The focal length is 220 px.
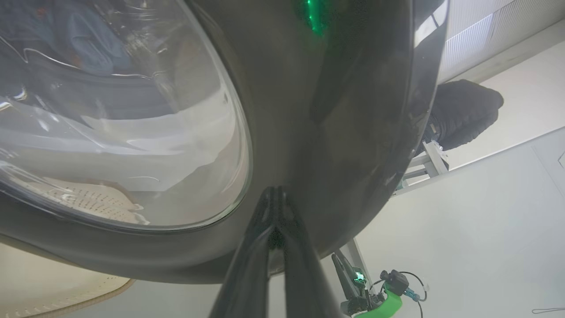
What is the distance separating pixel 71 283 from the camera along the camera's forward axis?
1.378 feet

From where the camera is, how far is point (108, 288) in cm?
45.2

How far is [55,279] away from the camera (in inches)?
15.93

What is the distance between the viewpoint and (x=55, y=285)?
0.40 m

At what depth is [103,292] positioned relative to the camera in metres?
0.45

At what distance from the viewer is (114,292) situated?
1.489 ft
